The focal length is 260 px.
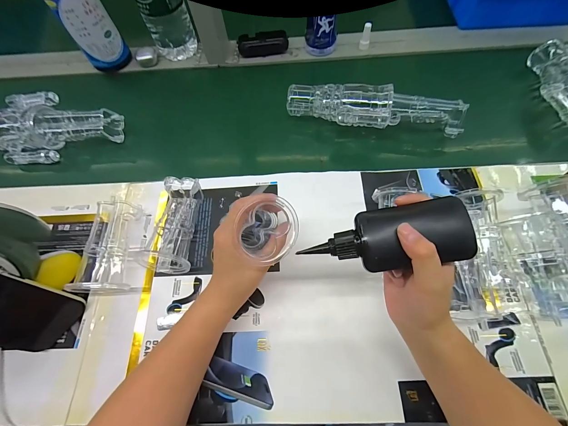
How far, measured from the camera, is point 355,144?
0.52 meters

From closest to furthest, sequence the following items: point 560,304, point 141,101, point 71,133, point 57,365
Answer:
point 560,304 < point 57,365 < point 71,133 < point 141,101

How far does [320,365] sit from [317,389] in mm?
25

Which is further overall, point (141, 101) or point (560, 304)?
point (141, 101)

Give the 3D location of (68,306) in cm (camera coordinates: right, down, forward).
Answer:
(-38.4, 16.7, 46.2)

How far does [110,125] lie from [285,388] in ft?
1.73

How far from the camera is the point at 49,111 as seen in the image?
0.47 m

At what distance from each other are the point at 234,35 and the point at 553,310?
2.395 ft

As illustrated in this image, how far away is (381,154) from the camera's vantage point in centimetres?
51.7

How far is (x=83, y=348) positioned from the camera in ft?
1.11

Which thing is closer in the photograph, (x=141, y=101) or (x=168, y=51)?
(x=168, y=51)

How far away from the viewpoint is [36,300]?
0.41 metres

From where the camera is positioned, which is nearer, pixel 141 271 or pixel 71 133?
pixel 141 271

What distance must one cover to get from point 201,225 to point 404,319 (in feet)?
0.99

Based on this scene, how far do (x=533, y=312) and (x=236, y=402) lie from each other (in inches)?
15.37

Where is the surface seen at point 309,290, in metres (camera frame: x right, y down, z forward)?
(0.035, 0.107, 0.355)

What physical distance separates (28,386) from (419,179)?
24.26 inches

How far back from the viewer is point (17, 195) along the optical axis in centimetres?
47.3

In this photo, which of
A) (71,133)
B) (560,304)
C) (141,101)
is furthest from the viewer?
(141,101)

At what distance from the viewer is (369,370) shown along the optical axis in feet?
1.01

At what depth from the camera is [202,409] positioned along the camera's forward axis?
308 millimetres

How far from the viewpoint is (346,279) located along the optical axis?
0.36 meters

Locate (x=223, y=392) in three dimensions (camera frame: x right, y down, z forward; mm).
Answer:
(-73, 217, 312)
